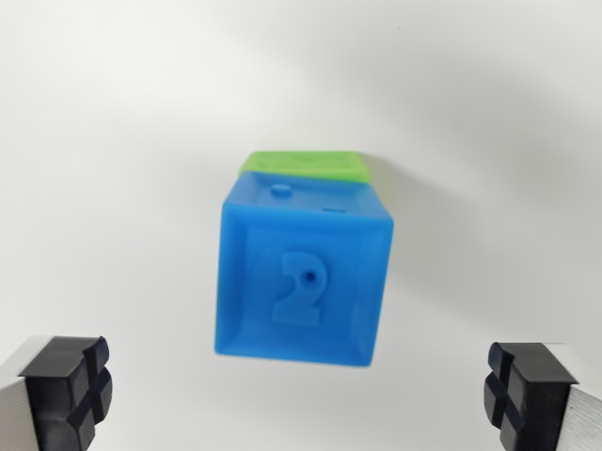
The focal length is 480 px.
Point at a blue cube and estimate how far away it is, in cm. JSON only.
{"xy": [306, 243], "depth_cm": 15.2}
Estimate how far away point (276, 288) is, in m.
0.15
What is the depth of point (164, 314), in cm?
27.4
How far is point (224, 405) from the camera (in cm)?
29.1
